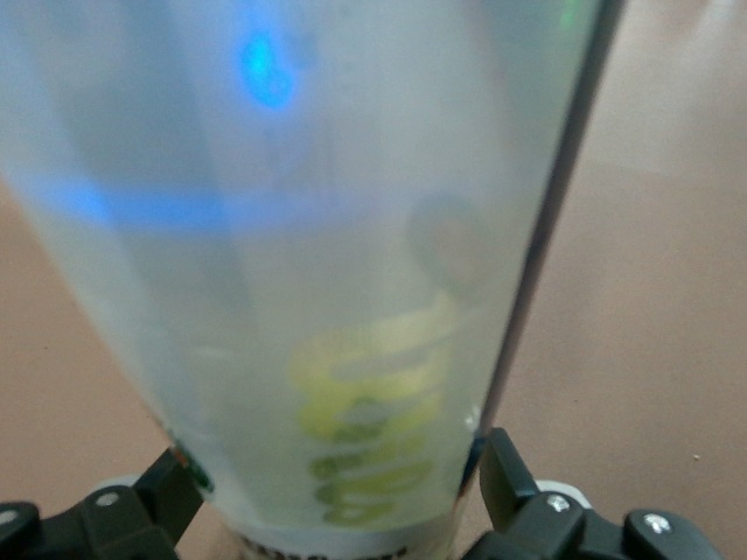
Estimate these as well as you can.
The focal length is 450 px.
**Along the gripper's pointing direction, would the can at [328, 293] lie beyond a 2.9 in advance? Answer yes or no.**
no

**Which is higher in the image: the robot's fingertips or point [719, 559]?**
the robot's fingertips

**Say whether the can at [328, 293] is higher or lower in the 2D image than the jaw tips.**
higher

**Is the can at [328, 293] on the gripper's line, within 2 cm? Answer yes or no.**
no

